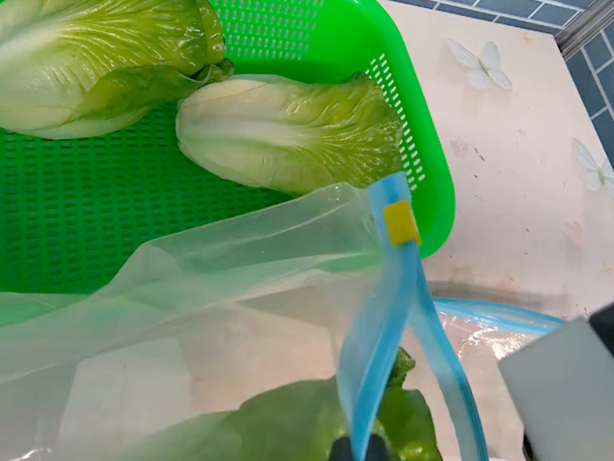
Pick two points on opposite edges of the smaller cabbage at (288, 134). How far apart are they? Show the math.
Physical span ≈ 17.4 cm
Edges: (176, 133), (403, 136)
Span in pixels = sqrt((403 - 176)^2 + (136 - 133)^2) = 227 px
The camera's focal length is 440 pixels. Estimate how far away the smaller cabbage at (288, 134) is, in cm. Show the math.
Distance from the camera = focal length * physical span / span in pixels = 440 * 17.4 / 227 = 33.7 cm
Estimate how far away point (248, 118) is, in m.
0.332
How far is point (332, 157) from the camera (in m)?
0.350
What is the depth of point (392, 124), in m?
0.359
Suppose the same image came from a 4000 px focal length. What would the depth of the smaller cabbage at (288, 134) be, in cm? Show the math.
Distance from the camera = focal length * physical span / span in pixels = 4000 * 17.4 / 227 = 306.6 cm
